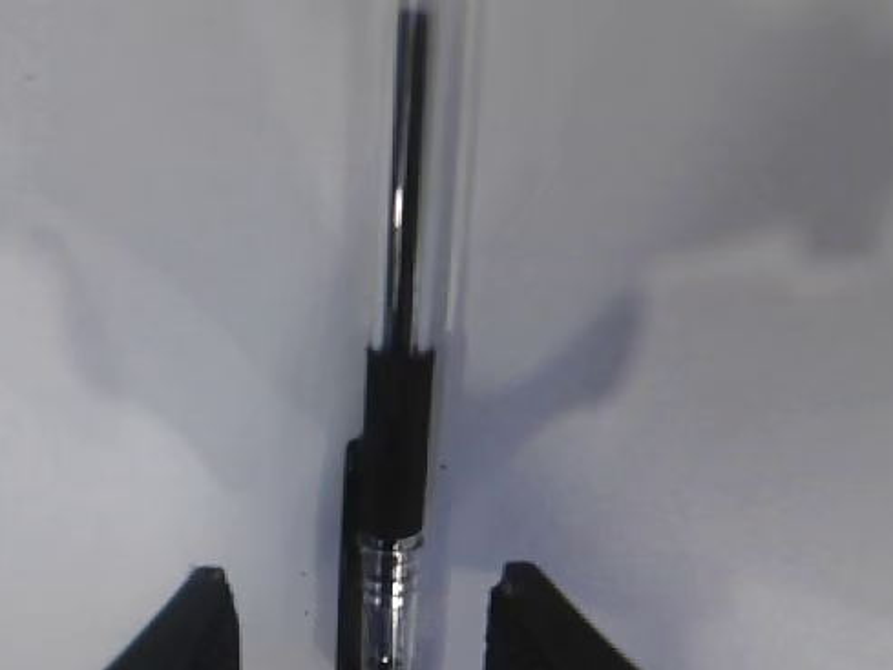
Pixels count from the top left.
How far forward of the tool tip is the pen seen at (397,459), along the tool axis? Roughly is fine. 0.02 m
